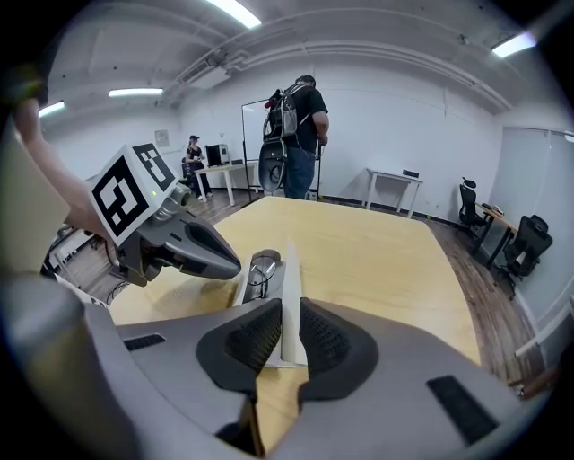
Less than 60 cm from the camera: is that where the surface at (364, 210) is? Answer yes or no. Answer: Yes.
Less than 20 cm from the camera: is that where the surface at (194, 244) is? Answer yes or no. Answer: Yes.
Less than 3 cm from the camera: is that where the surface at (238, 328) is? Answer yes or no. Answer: No.
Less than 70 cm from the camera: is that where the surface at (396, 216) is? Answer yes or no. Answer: Yes.
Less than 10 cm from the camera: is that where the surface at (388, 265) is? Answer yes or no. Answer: No.
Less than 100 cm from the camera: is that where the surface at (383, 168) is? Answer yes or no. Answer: No.
